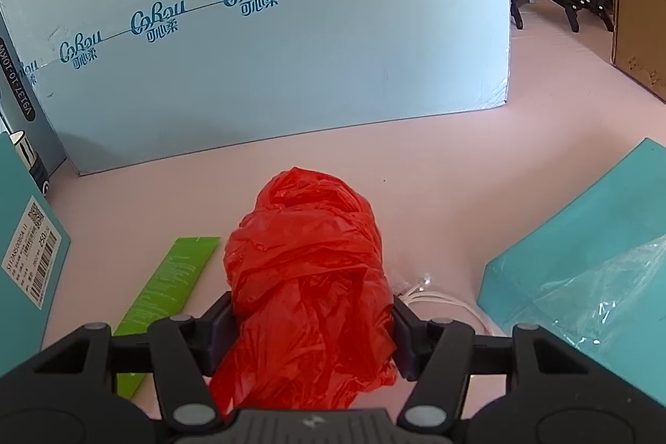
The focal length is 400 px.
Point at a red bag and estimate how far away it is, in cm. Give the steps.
Location: (306, 278)
Opposite edges: (230, 291), (389, 286)
Size in the image = sqrt((389 - 230)^2 + (291 - 286)^2) = 159 px
Physical size: about 4.8 cm
Distance = focal length * physical size / size in the image = 400 * 4.8 / 159 = 12.1 cm
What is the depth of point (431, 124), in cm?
32.5
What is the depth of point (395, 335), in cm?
10.8
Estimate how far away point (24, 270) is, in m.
0.216
